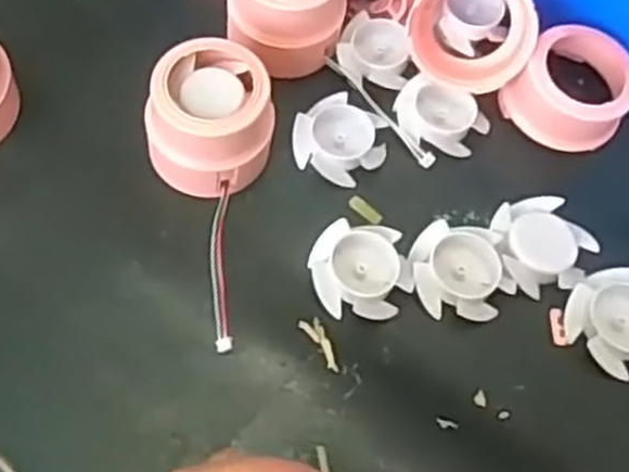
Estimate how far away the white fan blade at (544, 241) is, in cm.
33.7
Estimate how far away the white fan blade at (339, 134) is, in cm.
36.2
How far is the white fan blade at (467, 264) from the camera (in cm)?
33.2
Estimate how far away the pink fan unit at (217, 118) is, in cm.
34.6
